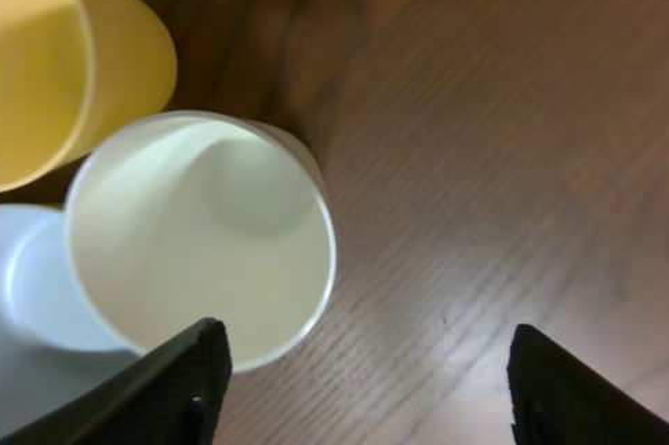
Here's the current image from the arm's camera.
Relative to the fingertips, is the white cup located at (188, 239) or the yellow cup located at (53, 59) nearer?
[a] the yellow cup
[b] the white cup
[b] the white cup

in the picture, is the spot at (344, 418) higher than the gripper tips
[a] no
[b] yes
[a] no

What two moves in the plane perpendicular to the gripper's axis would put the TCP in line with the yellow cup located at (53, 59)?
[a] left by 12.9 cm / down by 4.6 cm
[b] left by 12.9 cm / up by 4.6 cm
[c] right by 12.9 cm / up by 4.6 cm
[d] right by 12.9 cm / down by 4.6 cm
[b] left by 12.9 cm / up by 4.6 cm

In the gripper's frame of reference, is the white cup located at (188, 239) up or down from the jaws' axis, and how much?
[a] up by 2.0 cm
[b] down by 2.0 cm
[b] down by 2.0 cm

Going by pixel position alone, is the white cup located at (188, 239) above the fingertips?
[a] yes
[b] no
[a] yes

